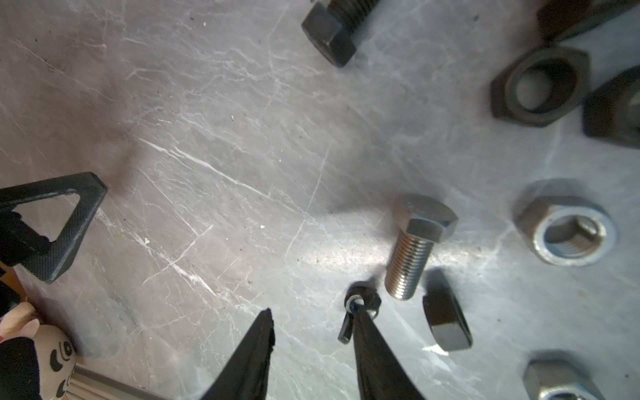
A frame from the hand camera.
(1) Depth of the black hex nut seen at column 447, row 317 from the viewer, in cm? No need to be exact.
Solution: Maybe 10 centimeters.
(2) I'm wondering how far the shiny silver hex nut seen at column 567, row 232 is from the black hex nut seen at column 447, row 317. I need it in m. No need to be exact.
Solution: My estimate is 0.06 meters.
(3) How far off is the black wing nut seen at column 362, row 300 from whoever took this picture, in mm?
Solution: The black wing nut seen at column 362, row 300 sits about 135 millimeters away.
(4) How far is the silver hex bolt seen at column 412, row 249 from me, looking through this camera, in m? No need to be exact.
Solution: 0.10 meters, roughly.
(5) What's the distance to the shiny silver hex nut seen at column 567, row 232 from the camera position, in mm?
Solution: The depth is 91 millimeters.
